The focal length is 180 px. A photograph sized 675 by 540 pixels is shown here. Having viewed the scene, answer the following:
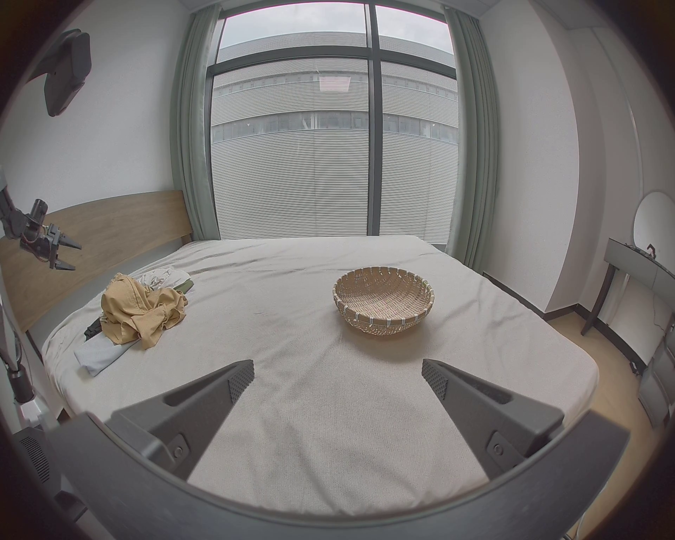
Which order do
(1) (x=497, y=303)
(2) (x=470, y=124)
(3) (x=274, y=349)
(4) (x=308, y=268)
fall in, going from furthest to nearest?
1. (2) (x=470, y=124)
2. (4) (x=308, y=268)
3. (1) (x=497, y=303)
4. (3) (x=274, y=349)

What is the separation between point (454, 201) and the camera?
1349 millimetres

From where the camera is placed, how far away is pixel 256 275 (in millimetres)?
747

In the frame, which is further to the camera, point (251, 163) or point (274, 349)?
point (251, 163)

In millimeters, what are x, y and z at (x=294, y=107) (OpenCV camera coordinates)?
(-351, -1341, 1156)

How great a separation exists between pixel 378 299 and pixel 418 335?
19.1 centimetres

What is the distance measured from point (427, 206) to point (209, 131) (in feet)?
6.683

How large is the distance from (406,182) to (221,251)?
148.8 centimetres

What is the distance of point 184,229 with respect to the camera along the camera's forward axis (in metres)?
1.258

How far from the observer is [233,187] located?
53.87 inches

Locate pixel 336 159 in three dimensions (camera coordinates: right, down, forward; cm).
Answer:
(0.0, -91.7, 135.9)

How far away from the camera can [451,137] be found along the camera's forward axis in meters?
1.180

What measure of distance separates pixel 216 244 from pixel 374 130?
150.5 centimetres

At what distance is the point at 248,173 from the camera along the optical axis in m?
1.341

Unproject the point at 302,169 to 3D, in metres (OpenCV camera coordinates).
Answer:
(-0.281, -0.834, 1.371)

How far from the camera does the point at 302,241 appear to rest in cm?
128.1

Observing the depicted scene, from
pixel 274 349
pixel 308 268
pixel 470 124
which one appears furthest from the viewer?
pixel 470 124

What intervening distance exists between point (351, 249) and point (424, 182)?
93.1 cm

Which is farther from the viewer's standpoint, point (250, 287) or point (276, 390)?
point (250, 287)

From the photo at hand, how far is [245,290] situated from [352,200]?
1199 millimetres

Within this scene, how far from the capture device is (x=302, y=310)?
52.3 cm

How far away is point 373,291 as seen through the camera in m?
0.599

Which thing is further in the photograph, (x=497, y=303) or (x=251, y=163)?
(x=251, y=163)
